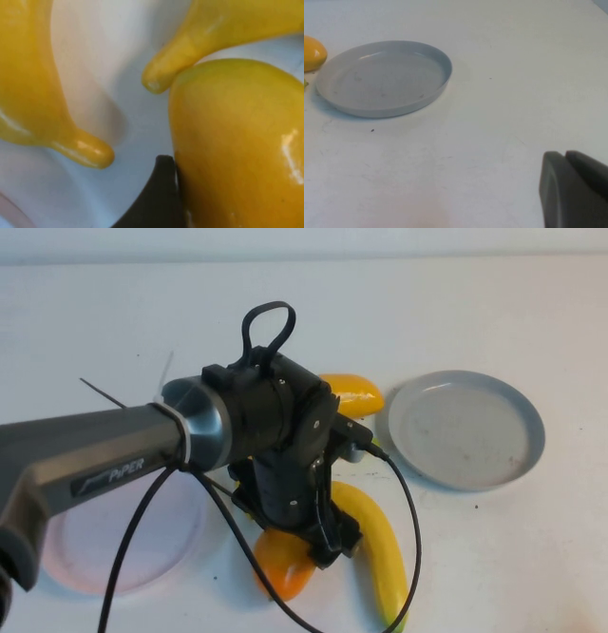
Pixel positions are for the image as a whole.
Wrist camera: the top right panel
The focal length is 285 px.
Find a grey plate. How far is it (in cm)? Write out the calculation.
Location: (385, 81)
Edge pixels: (315, 85), (450, 73)
Span in pixels = √((450 − 315)² + (85 − 73)²) = 136 px
Physical span ≈ 18.9 cm
Depth = focal length × physical span ÷ span in pixels = 285 × 18.9 ÷ 136 = 39.6 cm
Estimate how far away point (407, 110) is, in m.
0.362
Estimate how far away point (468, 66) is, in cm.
46.1
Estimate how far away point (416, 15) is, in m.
0.625
